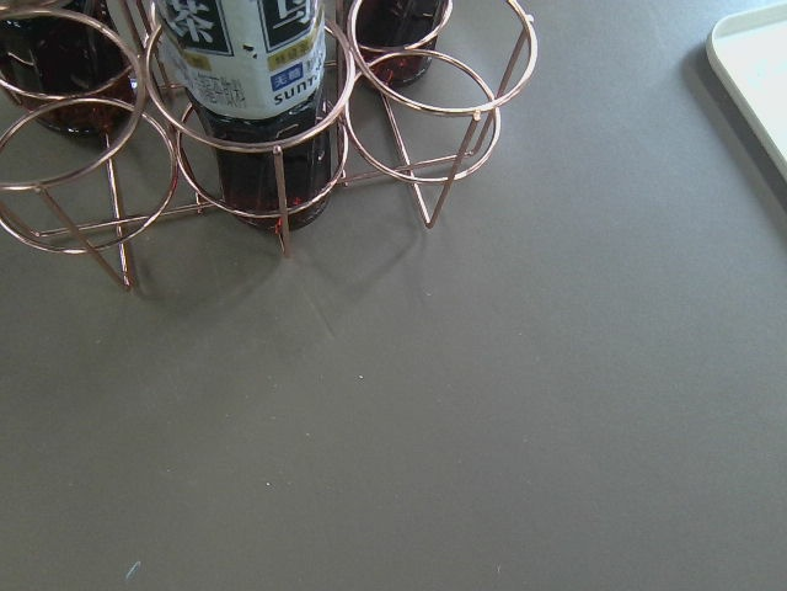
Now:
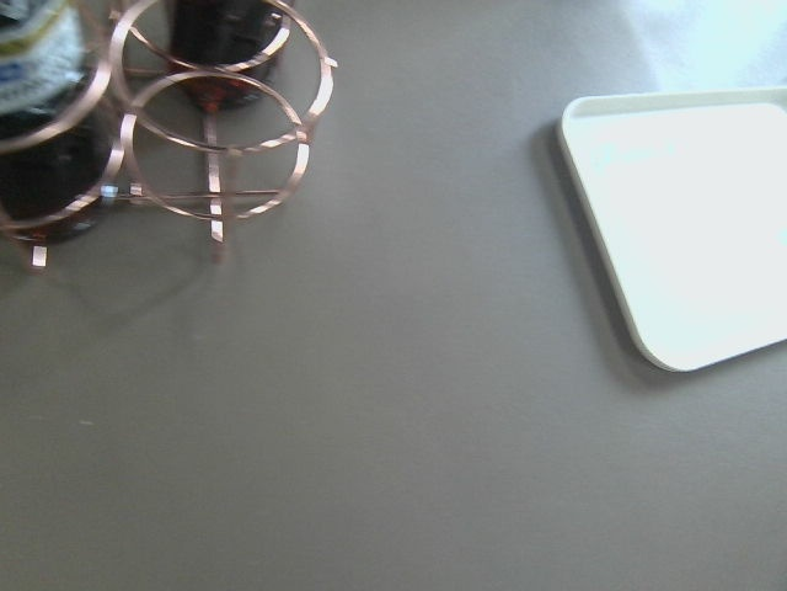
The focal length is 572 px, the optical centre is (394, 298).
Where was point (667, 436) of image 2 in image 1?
out of view
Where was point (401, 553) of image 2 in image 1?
[542, 491]
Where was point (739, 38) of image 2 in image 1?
out of view
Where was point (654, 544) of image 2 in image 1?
out of view
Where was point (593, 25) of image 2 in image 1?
out of view
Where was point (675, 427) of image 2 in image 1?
out of view
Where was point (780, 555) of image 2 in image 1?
out of view
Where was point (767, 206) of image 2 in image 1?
out of view
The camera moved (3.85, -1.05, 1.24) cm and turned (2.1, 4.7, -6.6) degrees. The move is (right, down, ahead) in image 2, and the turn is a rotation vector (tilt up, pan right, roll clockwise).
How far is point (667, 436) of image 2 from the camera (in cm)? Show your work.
Match in image 1: out of view, so can't triangulate
Depth ~ 36.8 cm
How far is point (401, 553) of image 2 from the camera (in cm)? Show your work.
Match in image 1: (542, 491)
Lens distortion: small
With the camera's turn undone = (542, 491) rotated by (-2.1, -4.7, 6.6) degrees = (470, 524)
Parallax in x = 470 - 401 = 69 px
Pixels from centre = 470 - 394 = 76 px
Depth = (focal length * move right - pixels from centre * move ahead) / parallax = (572 * 3.85 - 76 * 1.24) / 69 = (2202.2 - 94.24) / 69 = 2107.96 / 69 = 30.6 cm
